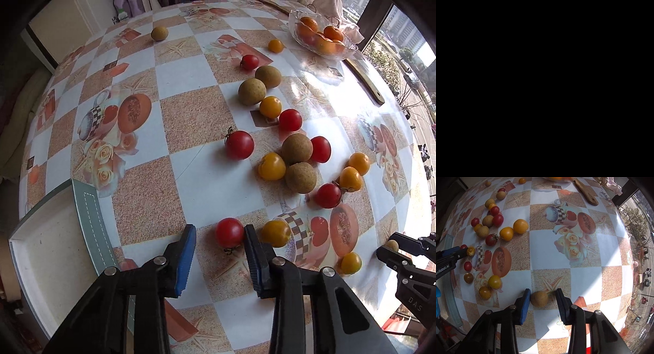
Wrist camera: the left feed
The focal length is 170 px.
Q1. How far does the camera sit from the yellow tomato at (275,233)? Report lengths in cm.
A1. 10.9 cm

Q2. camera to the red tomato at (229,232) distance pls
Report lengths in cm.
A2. 10.7 cm

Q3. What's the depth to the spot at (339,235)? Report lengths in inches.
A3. 4.8 in

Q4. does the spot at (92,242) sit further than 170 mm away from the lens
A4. No

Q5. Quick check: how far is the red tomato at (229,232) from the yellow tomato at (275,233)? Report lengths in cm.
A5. 3.3 cm

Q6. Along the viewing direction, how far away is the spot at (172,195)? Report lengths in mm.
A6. 130 mm

